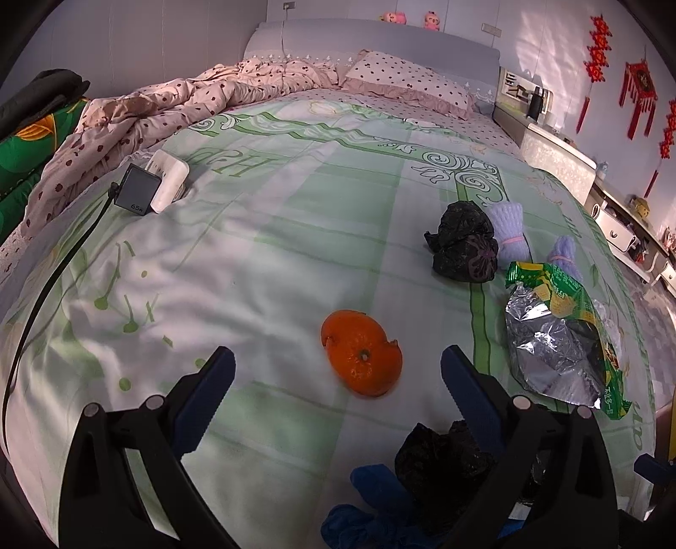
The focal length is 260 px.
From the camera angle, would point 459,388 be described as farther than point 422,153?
No

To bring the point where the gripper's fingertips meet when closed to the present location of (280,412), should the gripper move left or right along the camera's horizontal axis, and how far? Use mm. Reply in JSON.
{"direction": "left", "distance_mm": 35}

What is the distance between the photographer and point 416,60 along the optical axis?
1243mm

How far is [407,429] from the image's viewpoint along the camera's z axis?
0.138 metres

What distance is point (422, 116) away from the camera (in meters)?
0.982

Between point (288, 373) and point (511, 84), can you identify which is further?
point (511, 84)

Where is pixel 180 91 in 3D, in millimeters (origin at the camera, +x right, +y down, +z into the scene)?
(-632, -725, 692)

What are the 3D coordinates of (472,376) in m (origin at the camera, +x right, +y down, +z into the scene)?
(0.050, 0.038, 0.083)

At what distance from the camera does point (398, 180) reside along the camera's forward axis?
0.358 m

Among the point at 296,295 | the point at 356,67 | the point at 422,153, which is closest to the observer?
the point at 296,295

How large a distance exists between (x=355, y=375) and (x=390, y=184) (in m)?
0.282

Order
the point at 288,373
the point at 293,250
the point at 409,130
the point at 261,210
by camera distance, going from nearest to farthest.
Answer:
the point at 288,373 < the point at 293,250 < the point at 261,210 < the point at 409,130

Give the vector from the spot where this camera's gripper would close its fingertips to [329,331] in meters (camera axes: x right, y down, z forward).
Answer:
(-0.006, 0.001, 0.027)

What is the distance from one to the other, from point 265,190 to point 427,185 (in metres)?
0.233

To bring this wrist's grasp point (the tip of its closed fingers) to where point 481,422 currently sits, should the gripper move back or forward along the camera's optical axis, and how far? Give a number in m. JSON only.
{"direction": "back", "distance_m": 0.062}

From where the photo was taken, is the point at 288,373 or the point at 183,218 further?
the point at 183,218

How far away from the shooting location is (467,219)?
22.3cm

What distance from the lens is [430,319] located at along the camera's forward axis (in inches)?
7.94

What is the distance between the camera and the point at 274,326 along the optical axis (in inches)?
7.43

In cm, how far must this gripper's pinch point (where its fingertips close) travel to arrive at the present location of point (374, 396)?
5.1

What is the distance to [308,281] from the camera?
218 millimetres

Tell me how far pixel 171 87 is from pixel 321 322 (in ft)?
3.734

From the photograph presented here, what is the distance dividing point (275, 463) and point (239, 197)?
0.922 ft

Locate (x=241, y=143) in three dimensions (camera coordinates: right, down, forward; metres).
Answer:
(-0.182, -0.243, 0.417)

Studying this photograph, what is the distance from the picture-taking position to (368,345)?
0.144 m

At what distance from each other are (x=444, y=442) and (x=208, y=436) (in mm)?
136

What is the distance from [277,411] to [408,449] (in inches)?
3.14
